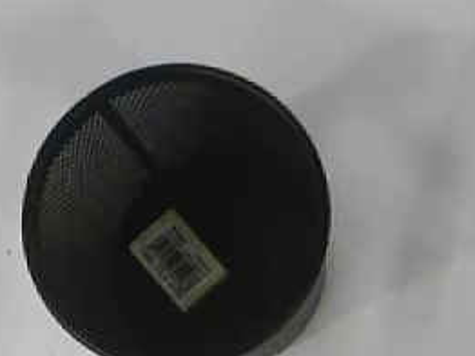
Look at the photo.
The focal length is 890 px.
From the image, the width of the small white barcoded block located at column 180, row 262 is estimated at 2.3 cm.
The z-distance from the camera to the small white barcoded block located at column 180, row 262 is 32.7 cm.
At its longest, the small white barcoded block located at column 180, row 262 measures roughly 3.4 cm.
